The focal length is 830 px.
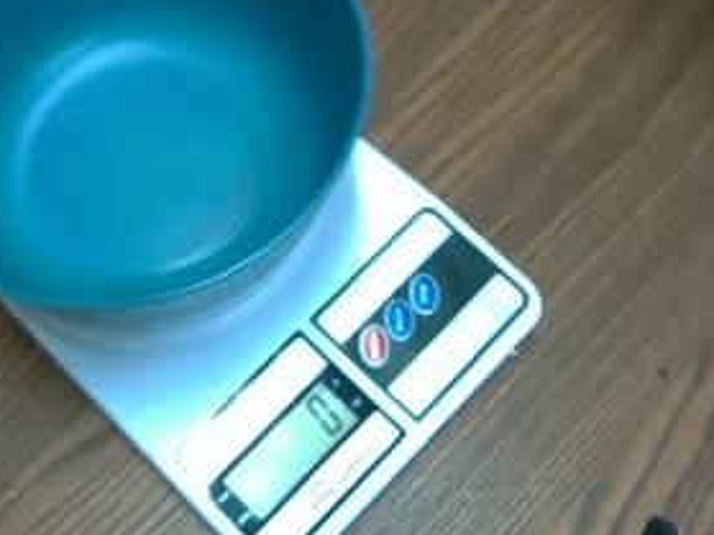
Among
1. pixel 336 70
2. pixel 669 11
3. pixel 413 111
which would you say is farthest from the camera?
pixel 669 11

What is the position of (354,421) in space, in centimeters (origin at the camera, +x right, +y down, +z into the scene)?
(-0.2, 5.7, 31.0)

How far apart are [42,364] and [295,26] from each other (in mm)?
168

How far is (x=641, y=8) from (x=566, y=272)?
0.14 m

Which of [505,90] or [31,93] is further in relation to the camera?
[505,90]

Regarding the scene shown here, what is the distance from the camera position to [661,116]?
38.7cm

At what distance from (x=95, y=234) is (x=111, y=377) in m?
0.06

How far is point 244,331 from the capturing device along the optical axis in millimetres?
315

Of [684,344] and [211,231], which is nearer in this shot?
[211,231]

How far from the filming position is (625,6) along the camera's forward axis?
410mm

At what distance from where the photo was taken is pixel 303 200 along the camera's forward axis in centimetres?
29.2

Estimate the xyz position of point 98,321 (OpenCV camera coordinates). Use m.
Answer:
(-0.091, 0.019, 0.282)

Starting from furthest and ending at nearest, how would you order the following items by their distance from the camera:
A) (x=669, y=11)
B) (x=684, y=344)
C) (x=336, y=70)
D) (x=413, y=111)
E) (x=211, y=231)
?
(x=669, y=11)
(x=413, y=111)
(x=684, y=344)
(x=211, y=231)
(x=336, y=70)

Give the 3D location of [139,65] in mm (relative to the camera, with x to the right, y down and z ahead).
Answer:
(-91, -84, 338)

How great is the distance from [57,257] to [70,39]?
9.3 cm

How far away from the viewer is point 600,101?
0.39 m

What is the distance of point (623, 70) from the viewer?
39.6 centimetres

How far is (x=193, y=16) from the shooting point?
0.34 m

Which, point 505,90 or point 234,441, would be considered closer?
point 234,441

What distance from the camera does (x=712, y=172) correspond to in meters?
0.38

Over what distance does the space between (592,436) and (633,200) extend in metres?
0.10

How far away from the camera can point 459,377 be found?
321mm

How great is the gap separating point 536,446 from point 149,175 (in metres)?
0.18
